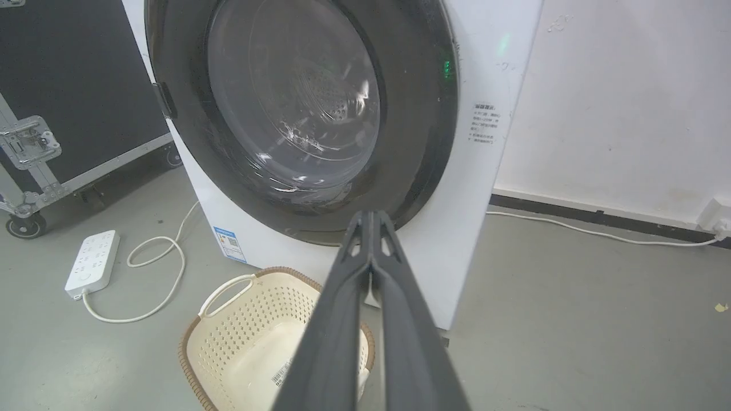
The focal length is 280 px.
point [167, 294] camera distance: 71 centimeters
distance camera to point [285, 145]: 52 centimeters
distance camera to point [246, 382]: 53 centimeters
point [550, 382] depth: 52 centimeters
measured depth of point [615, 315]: 62 centimeters
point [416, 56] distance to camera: 29 centimeters
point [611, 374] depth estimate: 52 centimeters
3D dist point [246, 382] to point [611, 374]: 72 centimeters
